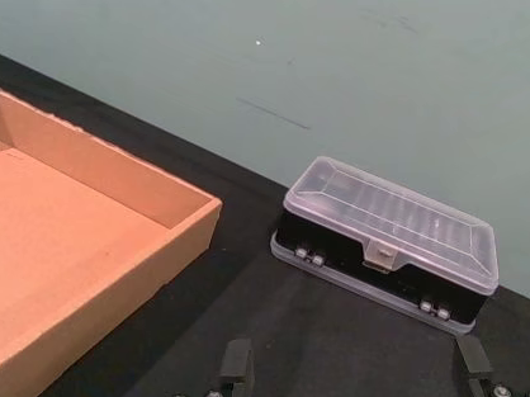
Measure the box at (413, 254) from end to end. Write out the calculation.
Real size ≈ 15.4 cm
Endpoints: (284, 200), (495, 288)
Apparent size = √((495 − 284)² + (288 − 200)²) = 229 px
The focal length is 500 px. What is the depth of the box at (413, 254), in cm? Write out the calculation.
Distance = focal length × real size / apparent size = 500 × 15.4 / 229 = 33.6 cm
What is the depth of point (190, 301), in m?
0.299
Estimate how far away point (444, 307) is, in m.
0.343
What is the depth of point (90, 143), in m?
0.351
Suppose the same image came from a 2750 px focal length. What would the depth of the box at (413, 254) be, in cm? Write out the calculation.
Distance = focal length × real size / apparent size = 2750 × 15.4 / 229 = 184.9 cm
